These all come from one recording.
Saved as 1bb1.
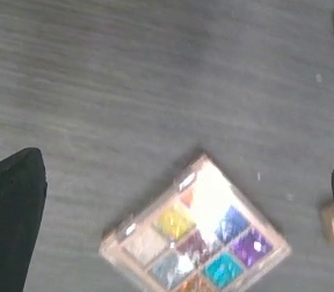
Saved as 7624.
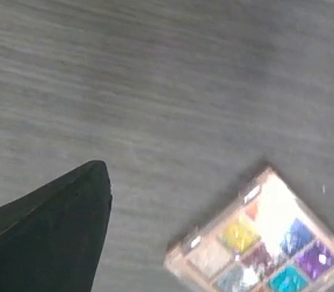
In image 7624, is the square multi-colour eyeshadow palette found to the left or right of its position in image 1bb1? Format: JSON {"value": "right"}
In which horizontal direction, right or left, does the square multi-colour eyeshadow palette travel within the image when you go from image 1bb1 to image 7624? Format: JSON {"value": "right"}
